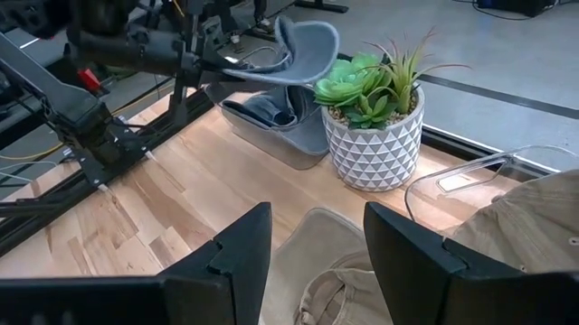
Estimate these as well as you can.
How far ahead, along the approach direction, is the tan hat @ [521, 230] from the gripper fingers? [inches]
about 6.5 in

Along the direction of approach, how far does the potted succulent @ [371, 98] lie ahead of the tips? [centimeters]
about 26.1 cm

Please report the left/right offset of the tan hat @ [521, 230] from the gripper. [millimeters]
228 mm to the right

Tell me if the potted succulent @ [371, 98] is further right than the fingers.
yes

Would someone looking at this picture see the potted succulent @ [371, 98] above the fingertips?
yes

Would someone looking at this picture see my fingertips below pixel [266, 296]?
no

